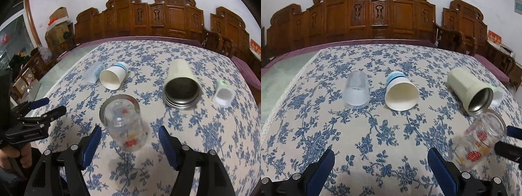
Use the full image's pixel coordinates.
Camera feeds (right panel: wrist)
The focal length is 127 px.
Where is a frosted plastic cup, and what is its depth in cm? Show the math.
Position in the image: (356, 90)
Opposite edges: (344, 90), (368, 88)
Size in the image = √((368 − 344)² + (90 − 88)²) = 24 px
True size ≈ 5.2 cm
Depth = focal length × true size / size in the image = 127 × 5.2 / 24 = 27.5 cm
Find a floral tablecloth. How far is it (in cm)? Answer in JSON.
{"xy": [374, 140], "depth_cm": 22.7}
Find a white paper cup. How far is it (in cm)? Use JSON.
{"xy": [399, 92], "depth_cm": 25.2}
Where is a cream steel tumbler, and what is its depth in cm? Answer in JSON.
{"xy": [470, 90], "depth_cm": 23.3}
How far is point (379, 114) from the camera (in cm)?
27.0
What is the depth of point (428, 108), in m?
0.28
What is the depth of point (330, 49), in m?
0.58
